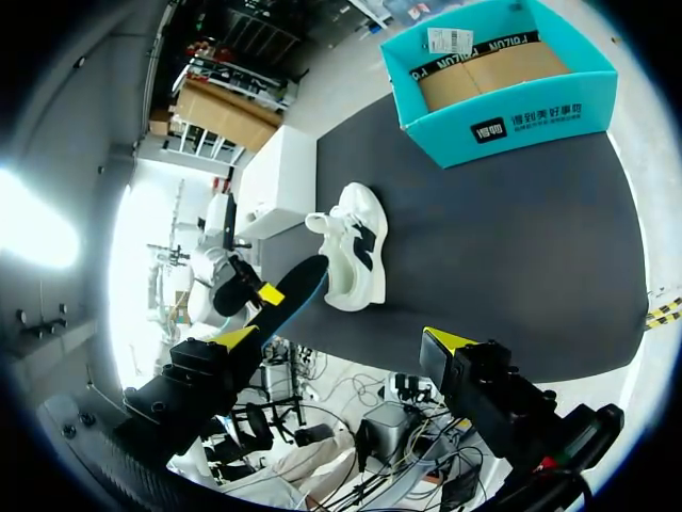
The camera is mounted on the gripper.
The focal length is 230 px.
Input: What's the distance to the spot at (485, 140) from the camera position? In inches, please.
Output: 11 in
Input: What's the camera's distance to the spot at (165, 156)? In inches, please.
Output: 141 in
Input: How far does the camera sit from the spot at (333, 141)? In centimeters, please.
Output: 68 cm
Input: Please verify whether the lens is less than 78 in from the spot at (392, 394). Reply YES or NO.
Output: YES
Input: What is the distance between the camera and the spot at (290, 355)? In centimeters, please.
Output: 191 cm
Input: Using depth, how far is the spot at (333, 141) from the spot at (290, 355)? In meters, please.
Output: 1.87 m
